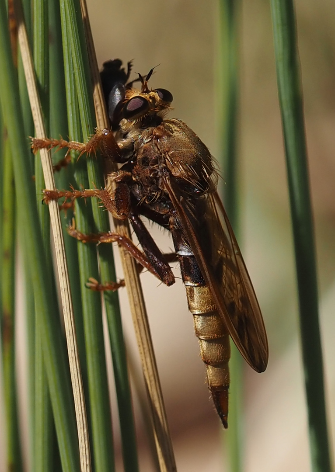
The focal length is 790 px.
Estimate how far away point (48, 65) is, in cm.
4.2
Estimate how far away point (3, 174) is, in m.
0.045
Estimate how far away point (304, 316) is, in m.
0.044
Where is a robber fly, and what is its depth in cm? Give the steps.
Location: (189, 218)
Opposite edges: (115, 59), (225, 425)
Apparent size = sqrt((225 - 115)^2 + (425 - 59)^2) = 382 px
True size ≈ 2.6 cm
Distance from the camera = focal length * true size / apparent size = 790 * 2.6 / 382 = 5.4 cm
